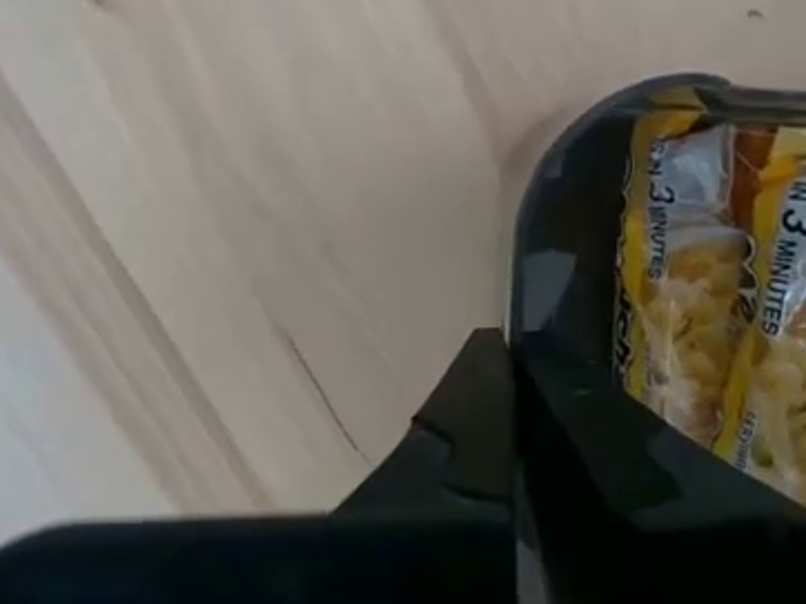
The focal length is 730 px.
Fingertips to the grey tray at (580, 270): how far in cm?

~6.8 cm

